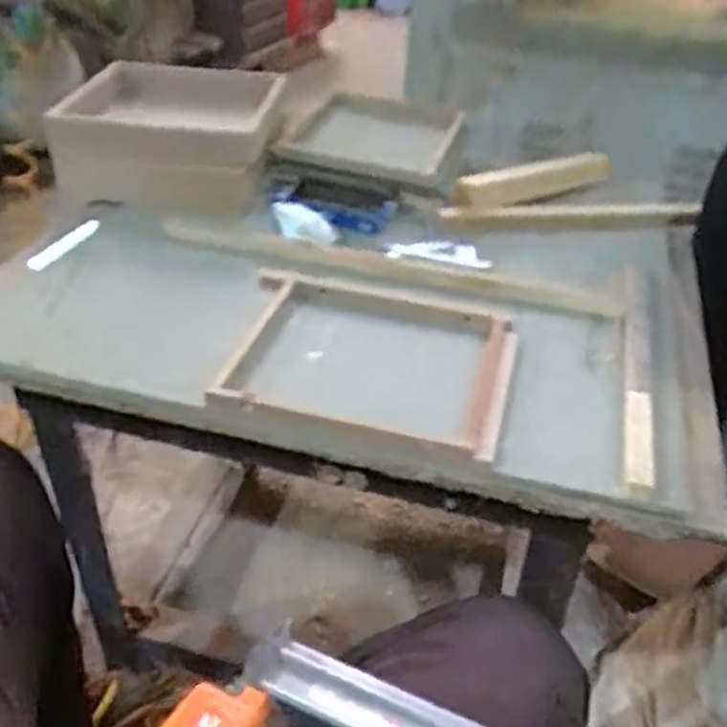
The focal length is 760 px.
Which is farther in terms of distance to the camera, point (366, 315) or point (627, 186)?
point (627, 186)

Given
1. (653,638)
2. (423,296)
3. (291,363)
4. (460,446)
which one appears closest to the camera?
(460,446)

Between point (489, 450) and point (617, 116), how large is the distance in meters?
1.024

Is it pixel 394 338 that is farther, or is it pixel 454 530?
pixel 454 530

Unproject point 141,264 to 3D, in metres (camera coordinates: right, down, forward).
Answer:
(-0.214, -0.095, 0.736)

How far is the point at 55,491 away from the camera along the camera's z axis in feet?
2.464

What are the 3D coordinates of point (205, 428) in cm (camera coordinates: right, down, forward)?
(-12.4, 5.1, 60.0)

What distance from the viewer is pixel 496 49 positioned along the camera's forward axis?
1.320 metres

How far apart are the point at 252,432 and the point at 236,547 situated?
1.877ft

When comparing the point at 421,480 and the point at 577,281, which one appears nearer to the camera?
the point at 421,480

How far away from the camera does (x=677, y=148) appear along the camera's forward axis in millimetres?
1383

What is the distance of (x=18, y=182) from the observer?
5.851 feet

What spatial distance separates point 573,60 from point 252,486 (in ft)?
3.000

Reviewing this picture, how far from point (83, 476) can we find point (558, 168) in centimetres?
65.0

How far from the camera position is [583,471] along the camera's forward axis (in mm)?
536

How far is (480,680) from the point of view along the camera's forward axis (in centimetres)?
47.1

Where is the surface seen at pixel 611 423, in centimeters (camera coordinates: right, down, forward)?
(19.0, 4.6, 58.5)

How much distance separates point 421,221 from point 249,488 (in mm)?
522

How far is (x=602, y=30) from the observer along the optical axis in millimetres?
1322

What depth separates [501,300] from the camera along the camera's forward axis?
72.0cm

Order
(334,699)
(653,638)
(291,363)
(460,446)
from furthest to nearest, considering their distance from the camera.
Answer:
1. (653,638)
2. (291,363)
3. (460,446)
4. (334,699)

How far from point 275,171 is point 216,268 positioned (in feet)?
0.646

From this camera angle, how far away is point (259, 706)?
41.3 cm
